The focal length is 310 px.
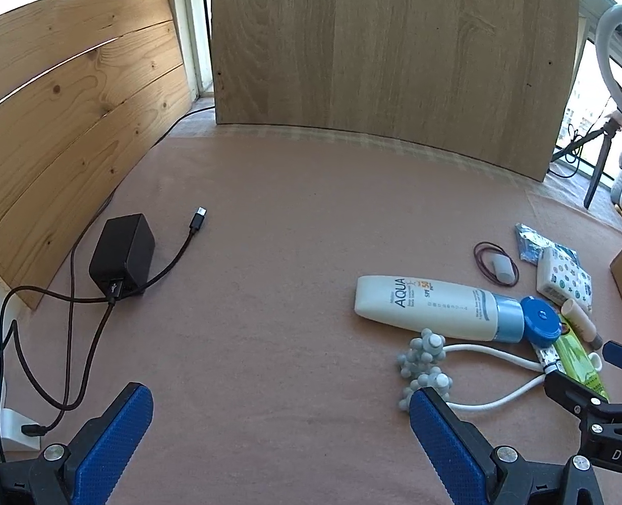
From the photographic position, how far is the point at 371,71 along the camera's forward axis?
38.8cm

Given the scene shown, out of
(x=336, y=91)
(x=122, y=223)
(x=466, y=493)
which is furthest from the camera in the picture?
(x=336, y=91)

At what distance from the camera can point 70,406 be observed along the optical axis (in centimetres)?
14.7

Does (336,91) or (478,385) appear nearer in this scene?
(478,385)

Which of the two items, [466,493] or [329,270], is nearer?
[466,493]

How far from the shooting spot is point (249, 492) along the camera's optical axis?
14.8 cm

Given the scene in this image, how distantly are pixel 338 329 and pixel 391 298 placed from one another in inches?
1.84

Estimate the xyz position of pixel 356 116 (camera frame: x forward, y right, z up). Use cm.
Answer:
(43.4, 7.1, 20.6)

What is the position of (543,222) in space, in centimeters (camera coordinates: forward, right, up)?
(35.3, 33.3, 5.5)

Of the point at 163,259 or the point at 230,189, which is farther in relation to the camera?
the point at 230,189

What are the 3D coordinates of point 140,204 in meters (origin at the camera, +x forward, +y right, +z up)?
(0.324, -0.196, 0.062)

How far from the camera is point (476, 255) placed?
29.4 centimetres

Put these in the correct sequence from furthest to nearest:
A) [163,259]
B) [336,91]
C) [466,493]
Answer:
1. [336,91]
2. [163,259]
3. [466,493]

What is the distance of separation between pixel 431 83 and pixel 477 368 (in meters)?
0.381

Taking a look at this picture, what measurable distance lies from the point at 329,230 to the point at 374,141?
212mm

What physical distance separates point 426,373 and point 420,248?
143 millimetres

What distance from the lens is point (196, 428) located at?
17.4 centimetres

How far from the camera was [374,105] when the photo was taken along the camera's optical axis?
16.52 inches

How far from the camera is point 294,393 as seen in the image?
7.74 inches

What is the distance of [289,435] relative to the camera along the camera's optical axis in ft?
0.580

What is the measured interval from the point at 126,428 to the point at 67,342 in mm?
202

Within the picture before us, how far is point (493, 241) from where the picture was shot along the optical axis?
0.312 metres

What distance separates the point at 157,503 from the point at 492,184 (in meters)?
0.520
